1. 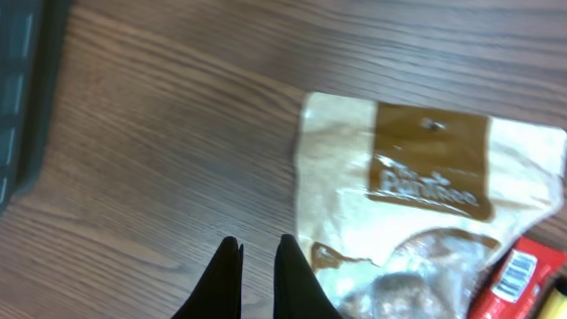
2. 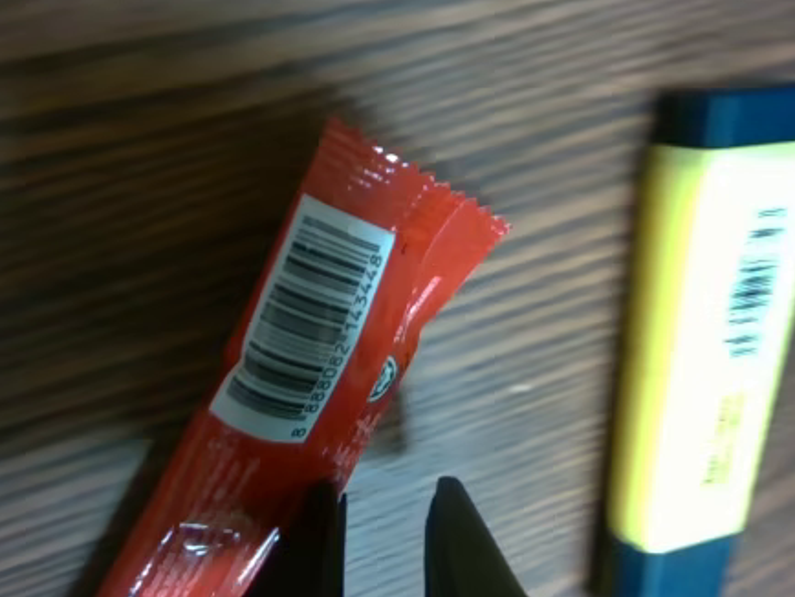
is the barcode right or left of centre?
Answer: left
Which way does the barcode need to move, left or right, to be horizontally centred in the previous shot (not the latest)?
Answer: left
